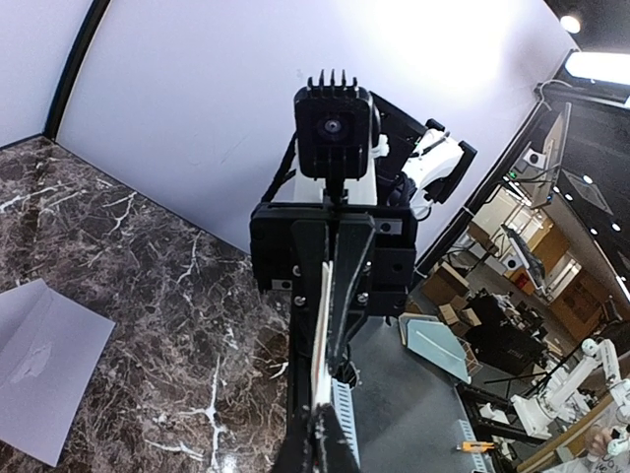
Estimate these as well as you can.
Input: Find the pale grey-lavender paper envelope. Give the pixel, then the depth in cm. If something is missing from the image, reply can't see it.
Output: 45,384, 27cm
